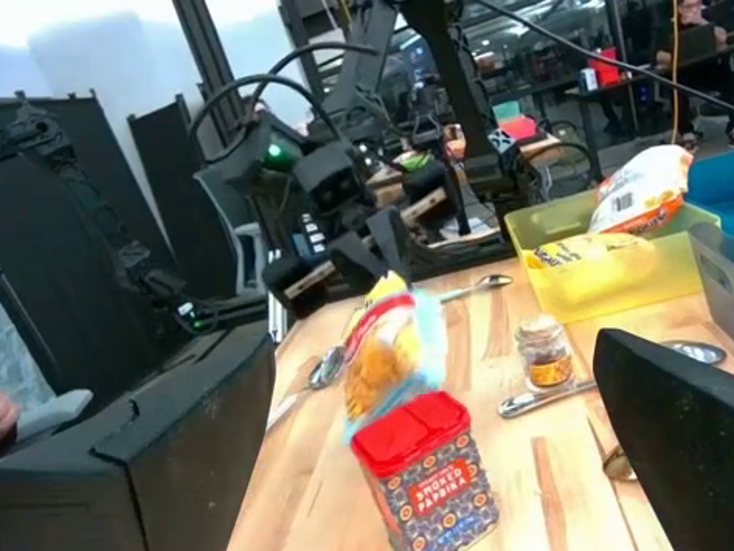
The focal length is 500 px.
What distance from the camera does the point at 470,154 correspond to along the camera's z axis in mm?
691

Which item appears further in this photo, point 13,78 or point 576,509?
point 13,78

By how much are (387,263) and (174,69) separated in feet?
12.724

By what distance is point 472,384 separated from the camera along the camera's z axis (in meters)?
0.463

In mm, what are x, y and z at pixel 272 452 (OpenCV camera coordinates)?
(-87, 165, 475)

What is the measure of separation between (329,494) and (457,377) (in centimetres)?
16.5

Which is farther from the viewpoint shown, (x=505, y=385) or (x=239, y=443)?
(x=505, y=385)

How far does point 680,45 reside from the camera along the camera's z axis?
3294 mm

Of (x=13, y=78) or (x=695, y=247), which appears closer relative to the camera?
(x=695, y=247)

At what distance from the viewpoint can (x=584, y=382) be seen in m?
0.402

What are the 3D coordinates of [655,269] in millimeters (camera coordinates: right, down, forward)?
(280, -6, 467)

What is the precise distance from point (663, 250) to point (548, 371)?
0.178 metres

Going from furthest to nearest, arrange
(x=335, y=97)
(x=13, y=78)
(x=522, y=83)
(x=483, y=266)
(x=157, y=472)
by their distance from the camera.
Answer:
1. (x=522, y=83)
2. (x=13, y=78)
3. (x=483, y=266)
4. (x=335, y=97)
5. (x=157, y=472)

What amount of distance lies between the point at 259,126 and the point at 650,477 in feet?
1.432

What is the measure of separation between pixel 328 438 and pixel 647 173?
46.3cm

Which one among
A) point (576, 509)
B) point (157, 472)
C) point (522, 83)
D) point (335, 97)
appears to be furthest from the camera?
point (522, 83)

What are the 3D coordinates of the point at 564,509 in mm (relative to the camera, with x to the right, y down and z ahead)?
(122, 144, 301)

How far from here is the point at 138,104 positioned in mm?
3708

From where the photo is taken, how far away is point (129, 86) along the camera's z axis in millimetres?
3662

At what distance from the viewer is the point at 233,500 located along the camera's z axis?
0.087 m

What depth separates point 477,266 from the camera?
758 millimetres

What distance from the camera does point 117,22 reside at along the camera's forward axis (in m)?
3.524
